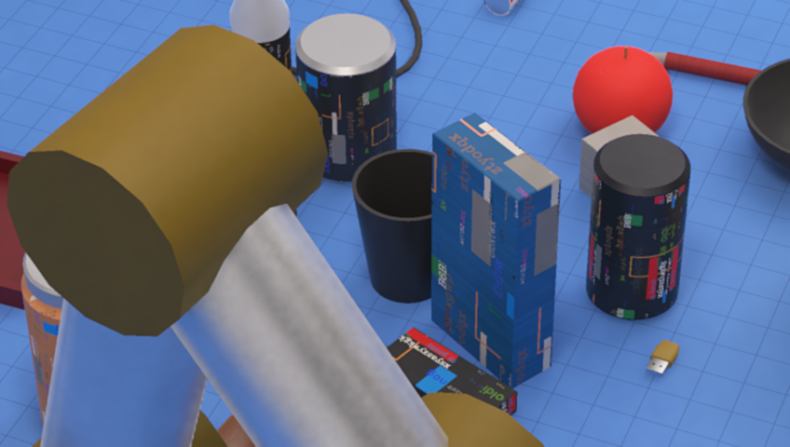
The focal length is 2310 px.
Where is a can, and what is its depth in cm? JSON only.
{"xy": [637, 225], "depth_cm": 156.6}
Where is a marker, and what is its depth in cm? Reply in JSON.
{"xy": [706, 67], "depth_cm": 183.0}
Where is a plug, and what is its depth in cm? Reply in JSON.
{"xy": [662, 358], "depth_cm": 158.8}
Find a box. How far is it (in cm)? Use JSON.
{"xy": [494, 249], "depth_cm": 151.5}
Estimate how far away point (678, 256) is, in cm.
160.5
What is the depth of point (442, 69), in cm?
184.9
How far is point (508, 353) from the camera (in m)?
1.56
